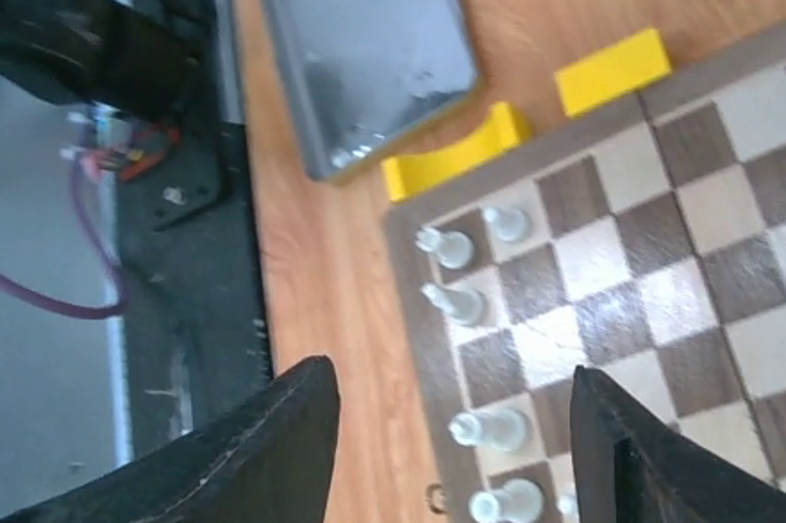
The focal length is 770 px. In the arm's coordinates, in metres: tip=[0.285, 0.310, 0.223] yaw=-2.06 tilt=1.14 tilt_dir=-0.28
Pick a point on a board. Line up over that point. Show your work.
Board: pixel (719, 263)
Where the gripper would land: (664, 419)
Offset right in the picture: about 0.026 m
Offset up in the picture: about 0.062 m
Picture right, in the arm's axes = (cos(yaw), sin(yaw)) = (cos(-2.06), sin(-2.06)) = (-0.470, -0.883)
Picture up, in the arm's axes = (-sin(yaw), cos(yaw)) = (0.883, -0.470)
Move = offset right * picture right + offset up * picture up = 0.026 * (-0.470, -0.883) + 0.062 * (0.883, -0.470) = (0.043, -0.052) m
Goal = tip + move = (0.285, 0.310) + (0.043, -0.052) = (0.328, 0.258) m
Length of the move = sqrt(0.043^2 + (-0.052)^2) = 0.067 m
Lined up to begin with (within 0.02 m)? 0.067 >= 0.02, so no
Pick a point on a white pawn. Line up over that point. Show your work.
White pawn: pixel (513, 504)
Where the gripper would land: (664, 419)
Offset right in the picture: about -0.061 m
Offset up in the picture: about -0.034 m
Picture right, in the arm's axes = (cos(yaw), sin(yaw)) = (cos(-2.06), sin(-2.06)) = (-0.470, -0.883)
Picture up, in the arm's axes = (-sin(yaw), cos(yaw)) = (0.883, -0.470)
Move = offset right * picture right + offset up * picture up = -0.061 * (-0.470, -0.883) + (-0.034) * (0.883, -0.470) = (-0.001, 0.070) m
Goal = tip + move = (0.285, 0.310) + (-0.001, 0.070) = (0.284, 0.380) m
Length of the move = sqrt((-0.001)^2 + 0.070^2) = 0.070 m
Lined up to begin with (within 0.02 m)? 0.070 >= 0.02, so no
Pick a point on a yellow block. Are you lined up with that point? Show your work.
Yellow block: pixel (613, 72)
Where the gripper would land: (664, 419)
Offset right in the picture: about -0.014 m
Offset up in the picture: about 0.156 m
Picture right, in the arm's axes = (cos(yaw), sin(yaw)) = (cos(-2.06), sin(-2.06)) = (-0.470, -0.883)
Picture up, in the arm's axes = (-sin(yaw), cos(yaw)) = (0.883, -0.470)
Move = offset right * picture right + offset up * picture up = -0.014 * (-0.470, -0.883) + 0.156 * (0.883, -0.470) = (0.144, -0.061) m
Goal = tip + move = (0.285, 0.310) + (0.144, -0.061) = (0.429, 0.249) m
Length of the move = sqrt(0.144^2 + (-0.061)^2) = 0.156 m
Lined up (within 0.02 m)? 0.156 >= 0.02, so no
